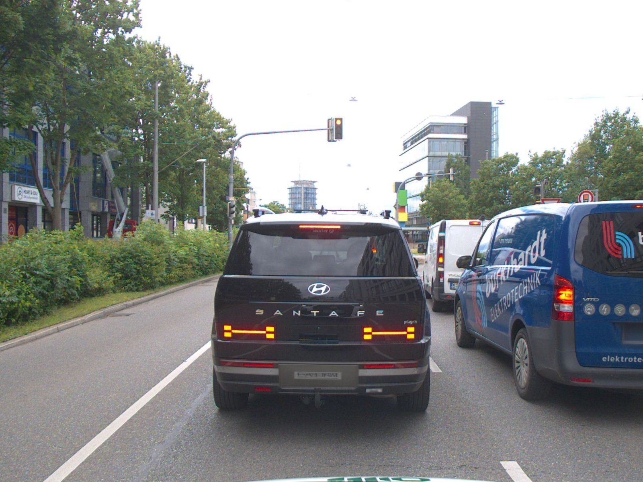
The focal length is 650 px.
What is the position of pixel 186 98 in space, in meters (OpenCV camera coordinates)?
(-9.16, -9.21, 44.29)

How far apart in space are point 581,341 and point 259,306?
272cm

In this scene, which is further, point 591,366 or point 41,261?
point 41,261

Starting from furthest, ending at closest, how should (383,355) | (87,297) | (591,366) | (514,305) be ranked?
(87,297), (514,305), (591,366), (383,355)

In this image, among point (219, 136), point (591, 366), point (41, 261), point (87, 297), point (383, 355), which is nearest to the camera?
point (383, 355)

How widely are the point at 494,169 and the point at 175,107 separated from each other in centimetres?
3570

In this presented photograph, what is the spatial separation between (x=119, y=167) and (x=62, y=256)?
3791cm

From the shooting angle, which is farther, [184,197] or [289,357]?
[184,197]

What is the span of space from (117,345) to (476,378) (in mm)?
5555

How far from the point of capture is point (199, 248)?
23.3 metres

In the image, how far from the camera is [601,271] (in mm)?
5392

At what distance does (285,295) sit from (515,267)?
10.1ft

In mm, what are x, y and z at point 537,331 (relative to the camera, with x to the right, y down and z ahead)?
(2027, 808, 6022)

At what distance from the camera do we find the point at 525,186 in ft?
193

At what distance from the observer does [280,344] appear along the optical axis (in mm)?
4855

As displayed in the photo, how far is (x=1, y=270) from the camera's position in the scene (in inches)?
436

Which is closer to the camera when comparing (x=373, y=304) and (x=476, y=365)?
(x=373, y=304)

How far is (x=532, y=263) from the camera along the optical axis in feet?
21.0

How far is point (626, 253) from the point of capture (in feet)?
17.6

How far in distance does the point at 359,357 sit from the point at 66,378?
4.21 metres

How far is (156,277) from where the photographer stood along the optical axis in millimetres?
18470

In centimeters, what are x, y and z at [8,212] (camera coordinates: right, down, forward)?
(-1506, -129, 3178)

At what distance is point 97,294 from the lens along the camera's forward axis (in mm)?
15746
